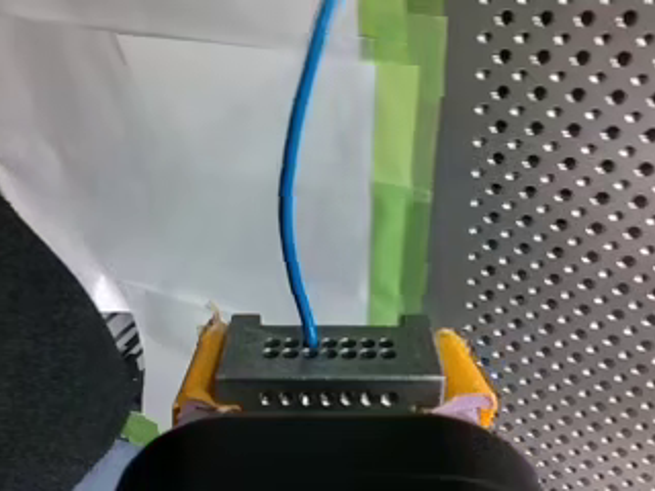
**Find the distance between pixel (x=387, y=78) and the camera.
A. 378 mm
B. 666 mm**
A

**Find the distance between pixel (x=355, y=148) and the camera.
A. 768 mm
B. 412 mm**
B

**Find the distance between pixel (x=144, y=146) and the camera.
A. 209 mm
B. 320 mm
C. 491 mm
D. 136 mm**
C

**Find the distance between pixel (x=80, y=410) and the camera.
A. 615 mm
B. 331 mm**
A

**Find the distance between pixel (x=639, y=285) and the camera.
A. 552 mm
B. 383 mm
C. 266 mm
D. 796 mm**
B

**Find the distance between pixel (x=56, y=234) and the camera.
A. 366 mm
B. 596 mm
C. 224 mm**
B

